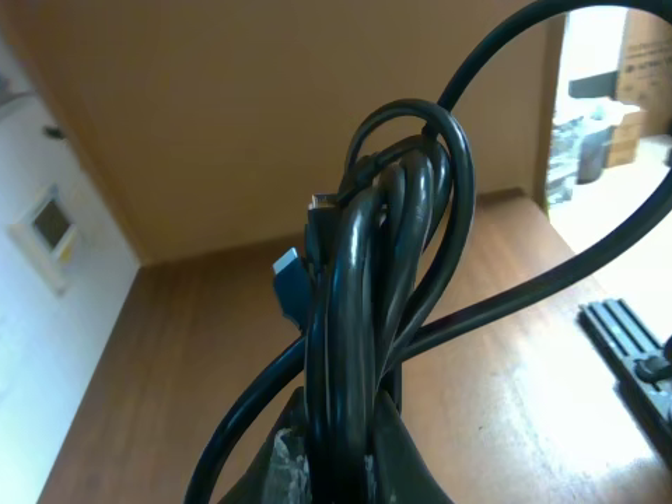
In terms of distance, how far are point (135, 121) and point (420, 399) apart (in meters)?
0.66

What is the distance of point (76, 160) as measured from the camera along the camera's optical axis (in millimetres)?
820

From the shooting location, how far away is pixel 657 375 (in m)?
0.50

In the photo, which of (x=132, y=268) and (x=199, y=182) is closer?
(x=199, y=182)

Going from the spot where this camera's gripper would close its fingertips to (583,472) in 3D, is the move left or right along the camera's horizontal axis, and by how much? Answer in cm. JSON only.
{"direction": "right", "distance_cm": 25.8}

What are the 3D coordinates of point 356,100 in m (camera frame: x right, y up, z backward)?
(0.036, 0.263, -0.787)

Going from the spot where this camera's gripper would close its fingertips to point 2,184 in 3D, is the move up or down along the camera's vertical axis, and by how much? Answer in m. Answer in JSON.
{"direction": "up", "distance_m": 0.128}

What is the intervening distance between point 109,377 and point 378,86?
2.128 feet

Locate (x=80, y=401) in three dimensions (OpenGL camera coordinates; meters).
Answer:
(-0.388, -0.226, -0.696)

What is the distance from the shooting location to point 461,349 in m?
0.62

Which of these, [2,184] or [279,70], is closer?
[2,184]

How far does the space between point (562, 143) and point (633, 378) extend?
1.96m

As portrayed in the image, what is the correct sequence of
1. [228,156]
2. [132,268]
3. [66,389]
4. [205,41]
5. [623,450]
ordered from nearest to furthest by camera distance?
[623,450] < [66,389] < [205,41] < [228,156] < [132,268]

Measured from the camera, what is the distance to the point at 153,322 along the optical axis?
0.81m

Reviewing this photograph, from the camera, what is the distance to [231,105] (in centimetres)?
78.6

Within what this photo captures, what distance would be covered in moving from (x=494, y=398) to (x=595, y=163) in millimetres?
2272

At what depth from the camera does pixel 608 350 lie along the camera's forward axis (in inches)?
22.08

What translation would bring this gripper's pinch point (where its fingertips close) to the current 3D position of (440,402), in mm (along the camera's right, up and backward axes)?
(130, -156, -472)

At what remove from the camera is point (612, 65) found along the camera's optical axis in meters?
2.38

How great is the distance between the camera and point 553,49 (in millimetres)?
744

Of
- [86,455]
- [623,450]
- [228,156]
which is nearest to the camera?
[623,450]

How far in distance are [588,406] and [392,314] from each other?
0.54 meters

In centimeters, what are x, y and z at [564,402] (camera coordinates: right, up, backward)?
(27.3, -18.0, -53.1)

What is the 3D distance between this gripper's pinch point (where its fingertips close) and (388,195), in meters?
0.05

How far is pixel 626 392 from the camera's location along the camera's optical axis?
0.52m

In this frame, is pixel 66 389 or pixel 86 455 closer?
pixel 86 455

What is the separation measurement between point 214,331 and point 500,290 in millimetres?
466
